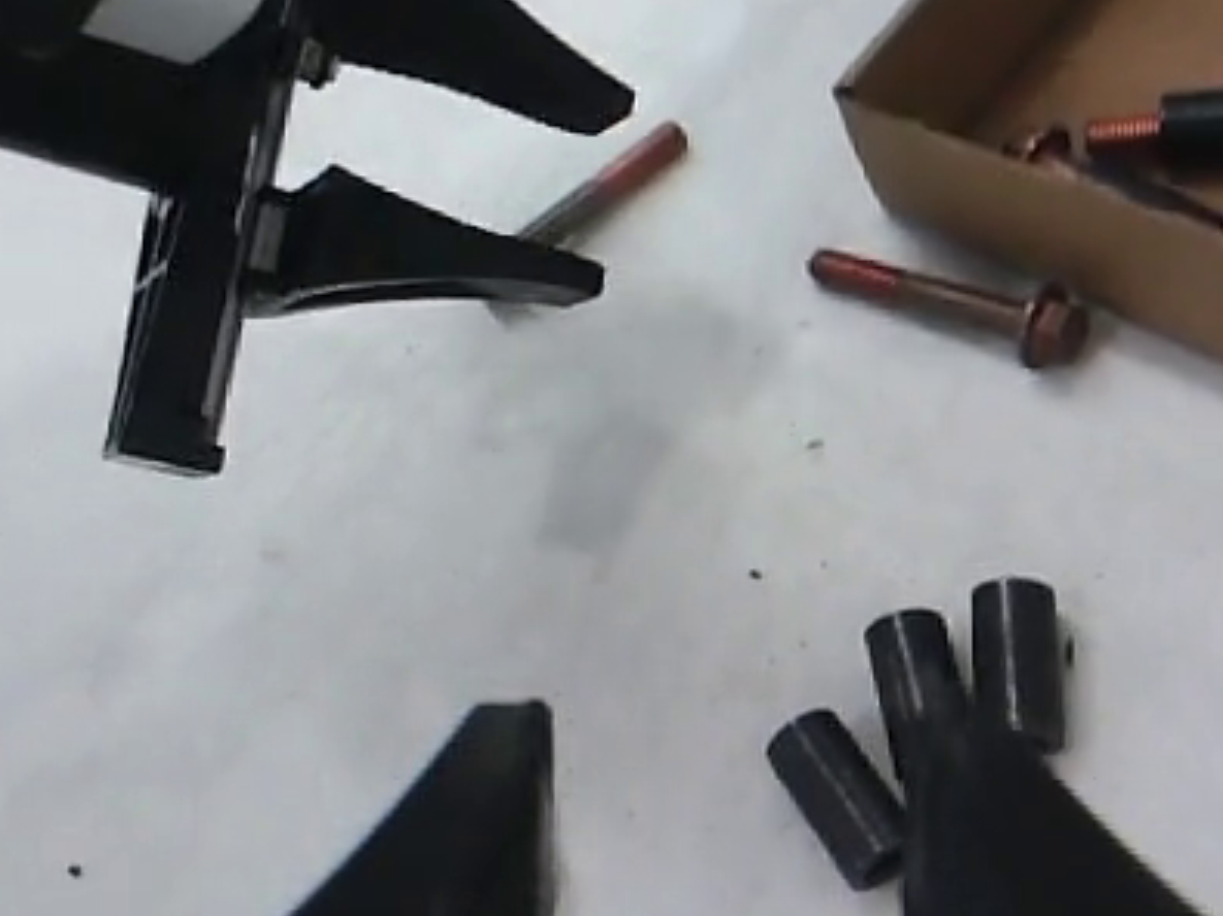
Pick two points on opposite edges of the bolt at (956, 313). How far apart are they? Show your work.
Physical size ~ 6.3 cm
Endpoints: (845, 296), (1087, 334)
Size in the image = sqrt((1087 - 845)**2 + (334 - 296)**2) = 245 px
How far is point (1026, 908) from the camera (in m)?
0.086
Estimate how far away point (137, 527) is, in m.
0.419
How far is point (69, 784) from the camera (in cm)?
38.3
